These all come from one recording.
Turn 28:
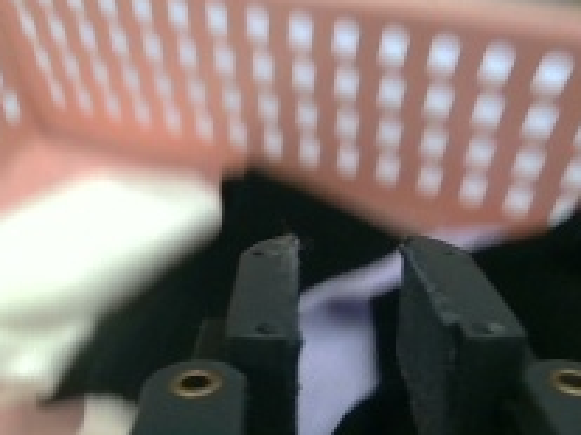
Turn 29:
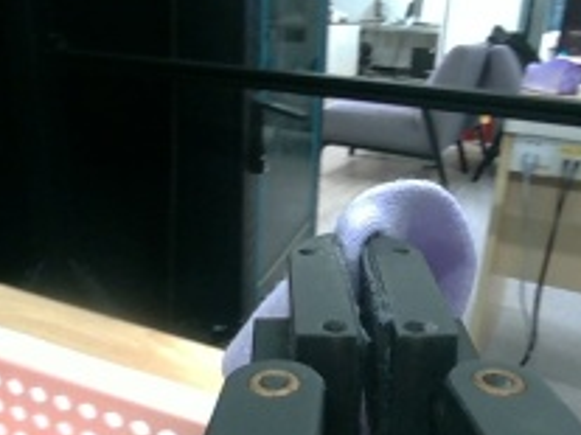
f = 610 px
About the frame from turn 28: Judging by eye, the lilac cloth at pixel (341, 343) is 15.7 cm from the camera.
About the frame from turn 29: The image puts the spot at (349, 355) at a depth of 7.9 cm.
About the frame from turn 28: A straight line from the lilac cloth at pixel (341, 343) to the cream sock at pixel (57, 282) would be 7.9 cm long.
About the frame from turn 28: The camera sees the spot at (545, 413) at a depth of 6.4 cm.
